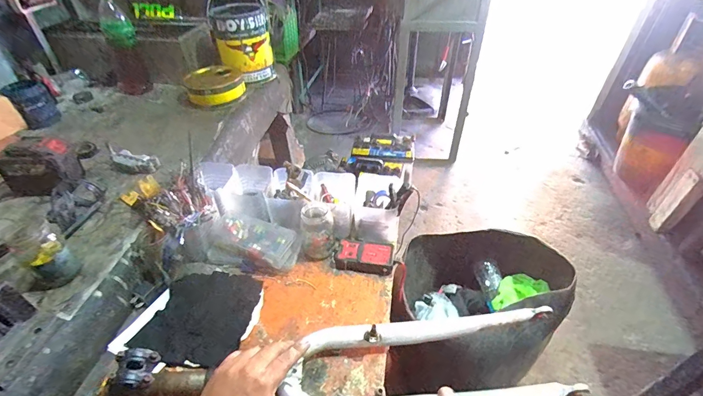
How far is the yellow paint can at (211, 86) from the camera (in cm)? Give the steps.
Endpoints: (184, 86), (246, 86)
Real size: about 18.3 cm
Size in the image = 246 - 184 = 62 px
Focal length: about 360 px
Depth = focal length * real size / size in the image = 360 * 18.3 / 62 = 106.3 cm
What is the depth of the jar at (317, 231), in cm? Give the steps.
Endpoints: (316, 201), (318, 260)
Real size: about 11.3 cm
Size in the image = sqrt((318 - 316)^2 + (260 - 201)^2) = 59 px
Depth = focal length * real size / size in the image = 360 * 11.3 / 59 = 68.9 cm
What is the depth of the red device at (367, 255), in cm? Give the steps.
Endpoints: (334, 254), (393, 262)
Real size: about 11.3 cm
Size in the image = sqrt((393 - 334)^2 + (262 - 254)^2) = 60 px
Depth = focal length * real size / size in the image = 360 * 11.3 / 60 = 67.8 cm
